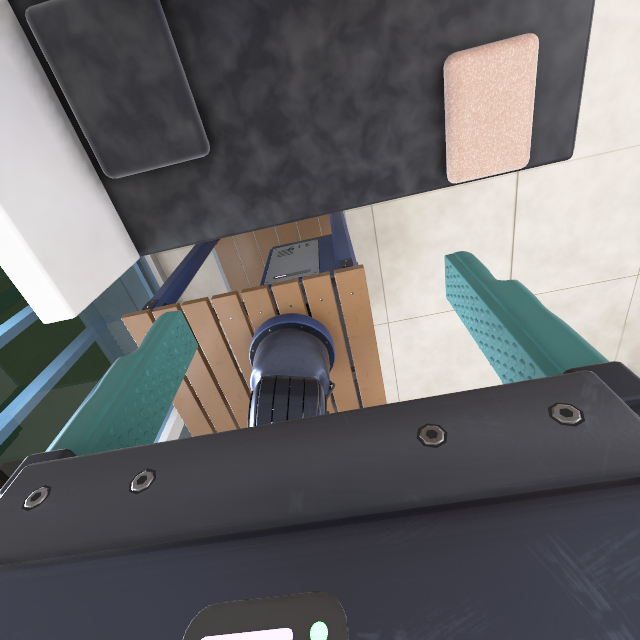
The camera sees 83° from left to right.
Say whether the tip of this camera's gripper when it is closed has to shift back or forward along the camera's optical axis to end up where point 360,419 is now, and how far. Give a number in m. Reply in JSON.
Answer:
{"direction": "back", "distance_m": 0.089}

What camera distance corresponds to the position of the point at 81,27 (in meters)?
0.472

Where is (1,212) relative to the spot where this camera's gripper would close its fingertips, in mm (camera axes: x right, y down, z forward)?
(-363, -116, 258)

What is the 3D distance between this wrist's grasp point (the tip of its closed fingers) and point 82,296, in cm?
48.6

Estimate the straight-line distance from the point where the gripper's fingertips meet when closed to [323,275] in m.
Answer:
0.620

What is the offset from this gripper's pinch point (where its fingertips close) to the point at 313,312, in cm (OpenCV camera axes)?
(-1.2, -1.0, 65.9)

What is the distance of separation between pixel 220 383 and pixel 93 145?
57.6 cm

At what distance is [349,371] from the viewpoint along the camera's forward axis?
35.61 inches

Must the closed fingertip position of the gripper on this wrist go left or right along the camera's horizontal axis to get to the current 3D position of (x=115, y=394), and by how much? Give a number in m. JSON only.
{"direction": "left", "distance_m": 0.059}

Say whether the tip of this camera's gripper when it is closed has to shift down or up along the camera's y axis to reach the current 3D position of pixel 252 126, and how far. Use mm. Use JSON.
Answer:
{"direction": "up", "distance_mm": 297}

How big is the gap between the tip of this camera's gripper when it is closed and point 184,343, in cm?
5.7

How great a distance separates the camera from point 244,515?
0.053 m

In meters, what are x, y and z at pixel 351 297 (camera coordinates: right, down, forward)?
(0.070, -0.050, 0.793)

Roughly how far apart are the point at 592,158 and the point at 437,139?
129.4 cm

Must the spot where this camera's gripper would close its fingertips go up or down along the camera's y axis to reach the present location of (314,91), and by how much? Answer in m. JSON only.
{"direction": "up", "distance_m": 0.338}

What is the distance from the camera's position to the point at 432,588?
0.040m

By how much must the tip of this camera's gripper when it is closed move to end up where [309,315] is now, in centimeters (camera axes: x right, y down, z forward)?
(-2.2, -0.4, 71.6)

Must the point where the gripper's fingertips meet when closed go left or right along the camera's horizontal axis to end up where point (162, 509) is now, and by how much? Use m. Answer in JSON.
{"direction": "left", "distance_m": 0.022}

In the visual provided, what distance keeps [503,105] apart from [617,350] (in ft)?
6.609

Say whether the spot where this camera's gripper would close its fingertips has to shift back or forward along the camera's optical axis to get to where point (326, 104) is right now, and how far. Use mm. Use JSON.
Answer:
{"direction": "forward", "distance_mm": 396}
